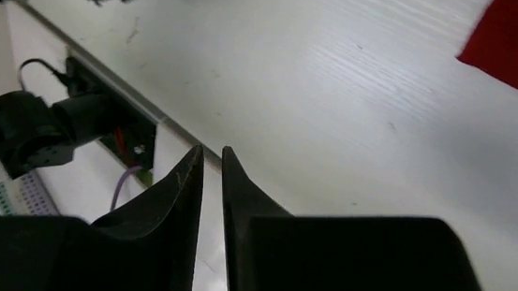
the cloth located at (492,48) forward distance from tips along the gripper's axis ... 6.4 cm
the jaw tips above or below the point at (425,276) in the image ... above
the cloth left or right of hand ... right
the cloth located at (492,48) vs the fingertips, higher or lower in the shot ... higher
